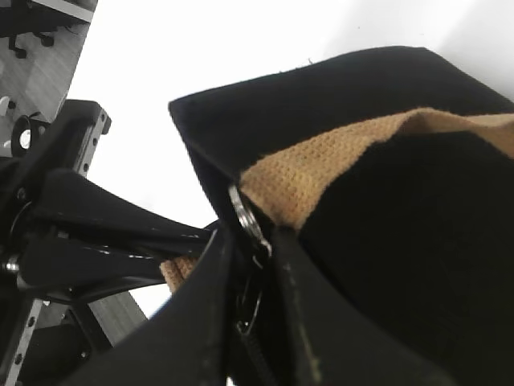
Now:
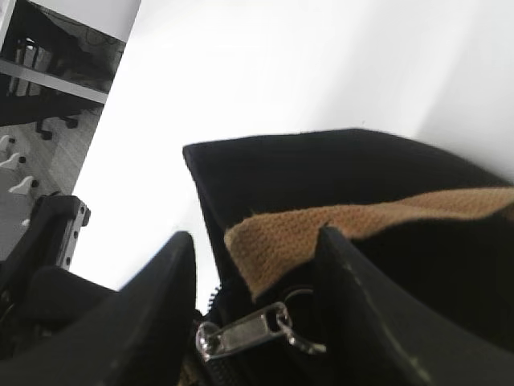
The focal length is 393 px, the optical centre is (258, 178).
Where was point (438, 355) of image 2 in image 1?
on the gripper
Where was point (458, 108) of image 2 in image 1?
[432, 32]
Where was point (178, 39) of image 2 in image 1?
out of view
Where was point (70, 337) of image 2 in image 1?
on the gripper
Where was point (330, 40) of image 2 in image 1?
out of view
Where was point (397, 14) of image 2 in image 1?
out of view
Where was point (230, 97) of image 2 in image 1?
[227, 24]
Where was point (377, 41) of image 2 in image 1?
out of view
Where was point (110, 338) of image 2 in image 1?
on the gripper
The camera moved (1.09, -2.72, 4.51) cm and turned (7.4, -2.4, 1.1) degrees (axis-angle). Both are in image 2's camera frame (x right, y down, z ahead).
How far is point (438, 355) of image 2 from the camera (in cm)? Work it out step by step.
Same point in image 1: it moves with the camera, so can't triangulate
Depth ≈ 6.2 cm
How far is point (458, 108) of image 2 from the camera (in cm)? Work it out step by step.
Same point in image 1: (432, 32)
Lens distortion: small
Corrected for the turn = (432, 32) rotated by (-7.4, 2.4, -1.1) degrees = (442, 82)
Parallax in y = 82 - 108 = -26 px
Pixels from centre = 82 - 178 = -96 px
Depth = (focal length * move down - pixels from centre * move ahead) / parallax = (393 * (-2.72) - (-96) * 4.51) / (-26) = (-1068.96 - (-432.96)) / (-26) = -636 / (-26) = 24.5 cm
